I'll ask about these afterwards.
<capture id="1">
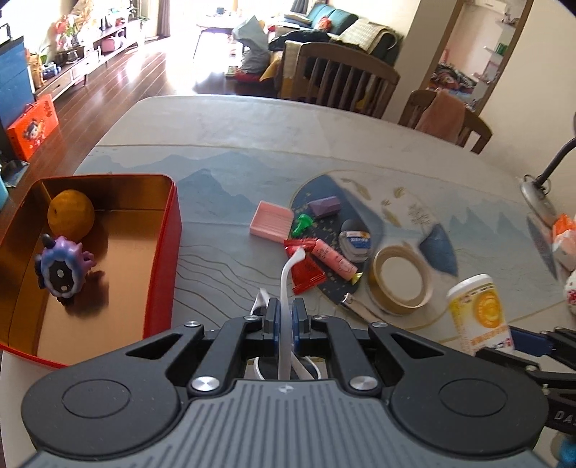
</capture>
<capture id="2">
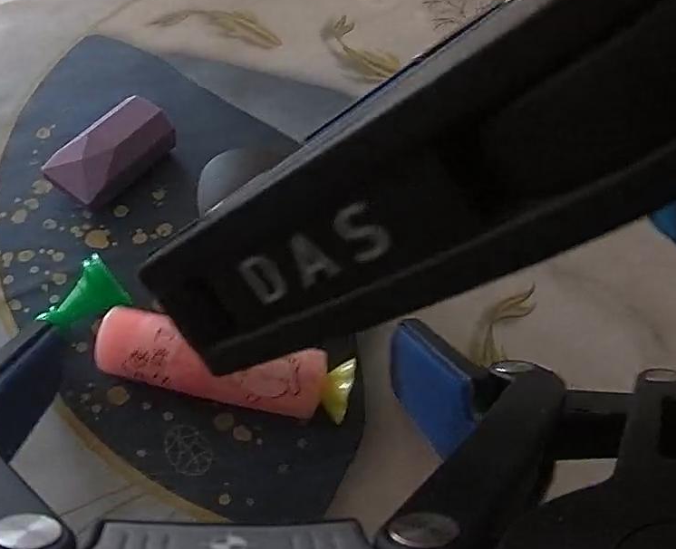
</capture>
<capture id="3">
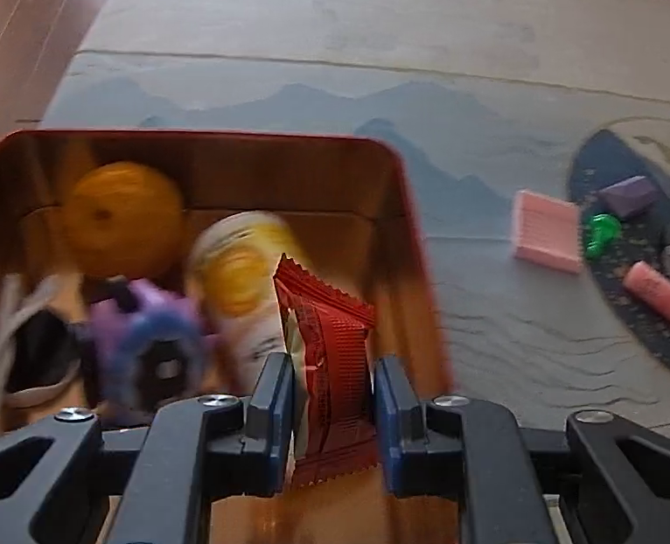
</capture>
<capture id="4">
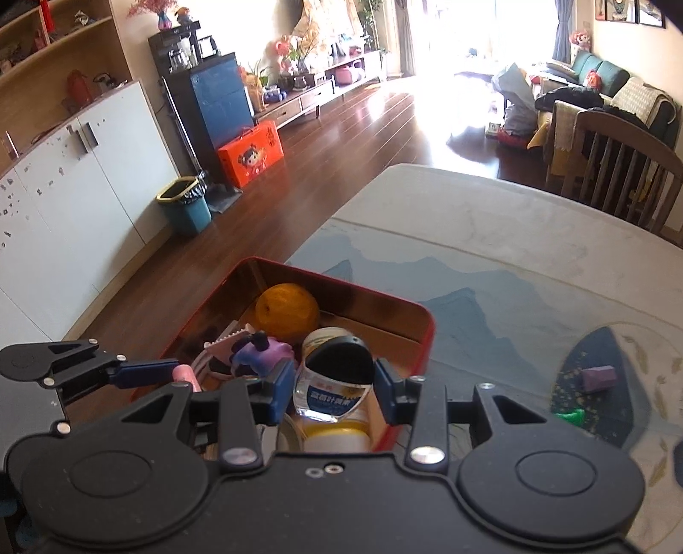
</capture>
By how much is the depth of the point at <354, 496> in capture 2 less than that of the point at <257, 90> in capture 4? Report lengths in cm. 187 cm.
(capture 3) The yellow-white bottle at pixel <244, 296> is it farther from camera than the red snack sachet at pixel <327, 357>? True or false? True.
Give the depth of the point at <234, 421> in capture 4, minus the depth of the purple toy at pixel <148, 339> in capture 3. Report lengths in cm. -15 cm.
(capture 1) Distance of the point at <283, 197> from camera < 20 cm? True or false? False.
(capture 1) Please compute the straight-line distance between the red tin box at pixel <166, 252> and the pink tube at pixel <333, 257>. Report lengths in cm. 16 cm.
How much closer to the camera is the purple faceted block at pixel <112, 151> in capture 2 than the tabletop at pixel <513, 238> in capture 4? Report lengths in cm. 16 cm.
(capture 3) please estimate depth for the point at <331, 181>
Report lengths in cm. 31 cm.
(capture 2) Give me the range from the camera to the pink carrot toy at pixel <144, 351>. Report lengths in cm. 15 cm.
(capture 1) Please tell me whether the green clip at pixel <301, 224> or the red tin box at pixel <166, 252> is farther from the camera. The green clip.
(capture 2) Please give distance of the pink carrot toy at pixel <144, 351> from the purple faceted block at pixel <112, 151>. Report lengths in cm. 6 cm.
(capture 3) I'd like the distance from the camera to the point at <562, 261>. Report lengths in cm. 34 cm.
